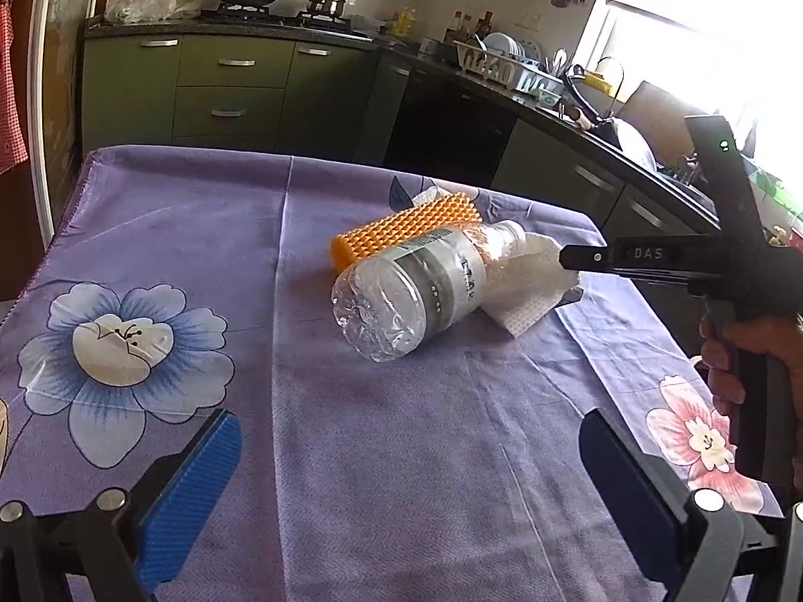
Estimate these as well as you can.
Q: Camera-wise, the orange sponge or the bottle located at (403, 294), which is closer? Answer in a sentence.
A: The bottle sits closer.
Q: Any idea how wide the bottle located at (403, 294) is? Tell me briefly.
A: About 0.062 metres.
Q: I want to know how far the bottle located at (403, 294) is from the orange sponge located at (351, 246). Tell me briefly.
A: About 0.078 metres apart.
